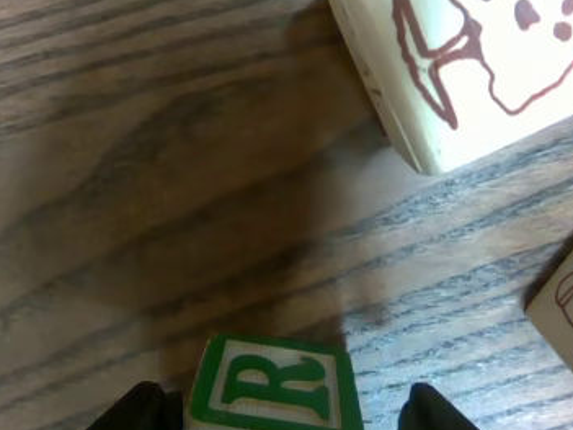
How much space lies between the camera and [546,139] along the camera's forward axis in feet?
0.327

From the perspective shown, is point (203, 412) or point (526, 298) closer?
point (203, 412)

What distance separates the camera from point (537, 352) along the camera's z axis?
11.2 centimetres

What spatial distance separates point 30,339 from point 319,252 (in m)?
0.066

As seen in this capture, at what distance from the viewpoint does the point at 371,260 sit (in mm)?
107

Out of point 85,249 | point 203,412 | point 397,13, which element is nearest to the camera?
point 397,13

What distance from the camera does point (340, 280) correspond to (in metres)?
0.108

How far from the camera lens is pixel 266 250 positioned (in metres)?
0.107

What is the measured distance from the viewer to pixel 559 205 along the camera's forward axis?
0.103 meters

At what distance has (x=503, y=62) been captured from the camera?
0.067 metres

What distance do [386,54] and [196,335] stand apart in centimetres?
7.2

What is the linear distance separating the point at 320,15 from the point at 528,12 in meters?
0.039

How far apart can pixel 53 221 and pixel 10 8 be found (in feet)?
0.132

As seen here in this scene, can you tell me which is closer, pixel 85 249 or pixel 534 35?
pixel 534 35

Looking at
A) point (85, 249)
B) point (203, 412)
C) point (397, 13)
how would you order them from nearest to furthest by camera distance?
point (397, 13)
point (203, 412)
point (85, 249)

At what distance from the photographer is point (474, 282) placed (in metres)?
0.108

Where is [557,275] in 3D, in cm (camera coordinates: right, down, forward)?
(5.3, 1.2, 10.5)

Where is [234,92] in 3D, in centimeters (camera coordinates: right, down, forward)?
(-1.0, -2.3, 9.8)

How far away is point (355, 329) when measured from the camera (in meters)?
0.111

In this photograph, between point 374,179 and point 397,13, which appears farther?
point 374,179

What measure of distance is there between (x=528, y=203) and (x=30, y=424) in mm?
119

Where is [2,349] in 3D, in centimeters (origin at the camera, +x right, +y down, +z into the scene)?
(-6.3, 3.0, 11.5)

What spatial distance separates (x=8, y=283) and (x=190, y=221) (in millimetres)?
42
